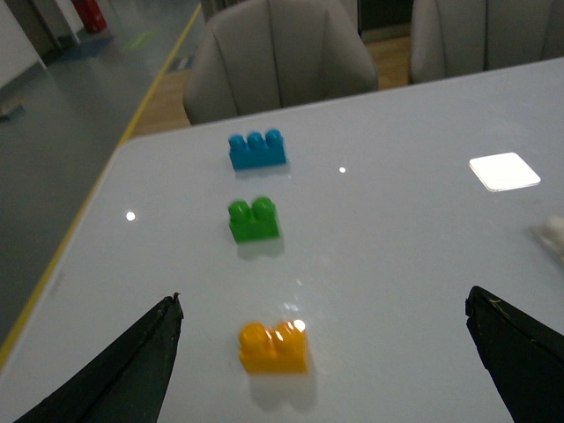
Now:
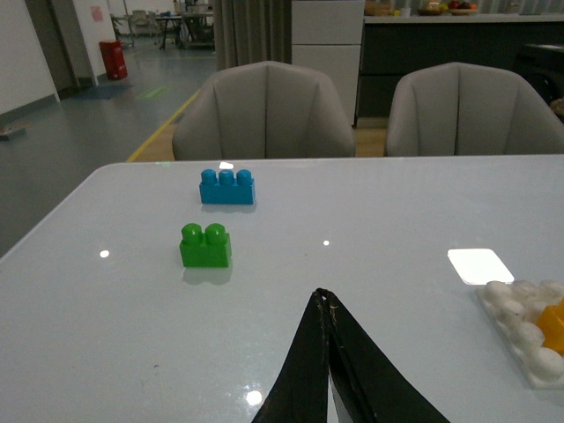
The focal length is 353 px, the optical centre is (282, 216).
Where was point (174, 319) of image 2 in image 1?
[243, 298]
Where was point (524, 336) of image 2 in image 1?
out of view
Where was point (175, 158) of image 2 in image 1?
[191, 121]
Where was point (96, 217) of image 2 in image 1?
[134, 202]
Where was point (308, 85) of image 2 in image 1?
[317, 15]
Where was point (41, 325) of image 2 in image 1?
[121, 322]
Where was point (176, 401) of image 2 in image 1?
[267, 377]
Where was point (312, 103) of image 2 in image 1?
[324, 35]
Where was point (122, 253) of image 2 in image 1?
[171, 237]
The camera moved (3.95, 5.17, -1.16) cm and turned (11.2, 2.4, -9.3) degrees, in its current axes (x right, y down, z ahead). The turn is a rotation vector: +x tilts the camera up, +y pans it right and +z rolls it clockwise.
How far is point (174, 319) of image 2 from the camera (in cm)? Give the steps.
Same point in image 1: (243, 298)
Lens distortion: small
Without the rotation = (243, 298) rotated by (-11.2, -2.4, 9.3) degrees = (205, 366)
Disparity in y = 366 - 319 = 47 px
Pixels from centre = 366 - 216 = 150 px
Depth = (focal length * move down - pixels from centre * move ahead) / disparity = (353 * 5.17 - 150 * (-1.16)) / 47 = (1825.01 - (-174)) / 47 = 1999.01 / 47 = 42.5 cm
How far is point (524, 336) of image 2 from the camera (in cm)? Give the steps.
Same point in image 1: out of view, so can't triangulate
Depth: about 35.5 cm
